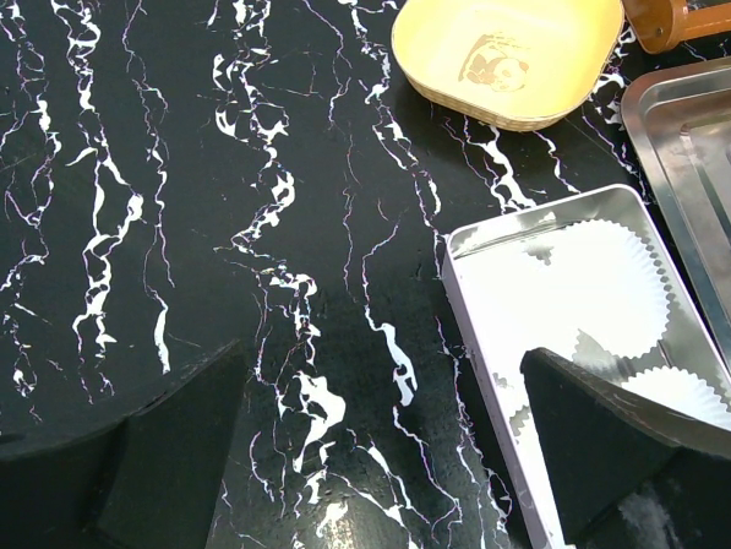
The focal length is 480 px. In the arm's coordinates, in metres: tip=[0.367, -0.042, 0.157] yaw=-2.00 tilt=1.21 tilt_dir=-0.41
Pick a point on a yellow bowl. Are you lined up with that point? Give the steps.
Yellow bowl: at (512, 64)
Going straight down, the gripper lands at: (400, 413)
Gap right in the picture ≈ 0.083 m
Gap up in the picture ≈ 0.254 m
Picture right, in the arm's axes = (cos(yaw), sin(yaw)) = (cos(-2.00), sin(-2.00)) = (-0.416, -0.909)
Picture up, in the arm's axes = (-sin(yaw), cos(yaw)) = (0.909, -0.416)
Move = gap right × picture right + gap up × picture up = 0.083 × (-0.416, -0.909) + 0.254 × (0.909, -0.416) = (0.196, -0.181) m
Goal = tip + move = (0.367, -0.042) + (0.196, -0.181) = (0.563, -0.223) m
Distance to move = √(0.196² + (-0.181)²) = 0.267 m
Lined up (within 0.02 m)? 0.267 ≥ 0.02, so no
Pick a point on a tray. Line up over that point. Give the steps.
Tray: at (703, 121)
Going straight down, the gripper lands at: (400, 413)
Gap right in the picture ≈ 0.215 m
Gap up in the picture ≈ 0.202 m
Picture right, in the arm's axes = (cos(yaw), sin(yaw)) = (cos(-2.00), sin(-2.00)) = (-0.416, -0.909)
Picture up, in the arm's axes = (-sin(yaw), cos(yaw)) = (0.909, -0.416)
Move = gap right × picture right + gap up × picture up = 0.215 × (-0.416, -0.909) + 0.202 × (0.909, -0.416) = (0.094, -0.279) m
Goal = tip + move = (0.367, -0.042) + (0.094, -0.279) = (0.461, -0.321) m
Distance to move = √(0.094² + (-0.279)²) = 0.294 m
Already lined up (within 0.02 m)? 0.294 ≥ 0.02, so no
